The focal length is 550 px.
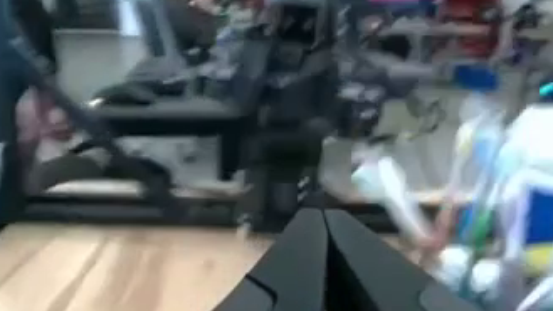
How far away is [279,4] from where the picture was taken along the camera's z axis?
0.520m

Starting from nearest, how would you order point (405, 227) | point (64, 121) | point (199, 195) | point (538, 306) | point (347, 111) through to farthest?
point (538, 306)
point (405, 227)
point (347, 111)
point (64, 121)
point (199, 195)

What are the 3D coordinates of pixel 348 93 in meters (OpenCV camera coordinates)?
(0.068, -0.059, 0.511)

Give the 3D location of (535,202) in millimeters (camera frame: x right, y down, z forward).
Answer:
(207, 37, 439)

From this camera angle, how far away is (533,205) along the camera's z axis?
0.439m

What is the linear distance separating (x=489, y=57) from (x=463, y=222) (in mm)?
5168

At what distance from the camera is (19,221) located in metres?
0.714

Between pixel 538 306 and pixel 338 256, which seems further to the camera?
pixel 538 306

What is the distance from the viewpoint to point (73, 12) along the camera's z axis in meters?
4.704

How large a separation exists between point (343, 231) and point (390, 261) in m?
0.014

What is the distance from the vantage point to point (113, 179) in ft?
2.761

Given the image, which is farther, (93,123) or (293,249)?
(93,123)

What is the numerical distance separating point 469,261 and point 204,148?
77.0 cm

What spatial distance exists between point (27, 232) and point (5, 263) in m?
0.077

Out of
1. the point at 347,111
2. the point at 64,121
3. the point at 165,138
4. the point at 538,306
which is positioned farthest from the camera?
the point at 165,138

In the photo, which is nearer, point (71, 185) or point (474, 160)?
point (474, 160)

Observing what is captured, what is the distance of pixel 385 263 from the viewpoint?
80 millimetres

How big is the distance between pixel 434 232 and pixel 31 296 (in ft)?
1.303

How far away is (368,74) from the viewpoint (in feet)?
1.683

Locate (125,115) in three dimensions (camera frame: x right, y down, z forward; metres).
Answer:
(-0.296, -0.080, 1.061)

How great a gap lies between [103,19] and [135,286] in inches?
179.60

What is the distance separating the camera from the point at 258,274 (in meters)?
0.076

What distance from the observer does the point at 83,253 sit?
64.2 centimetres
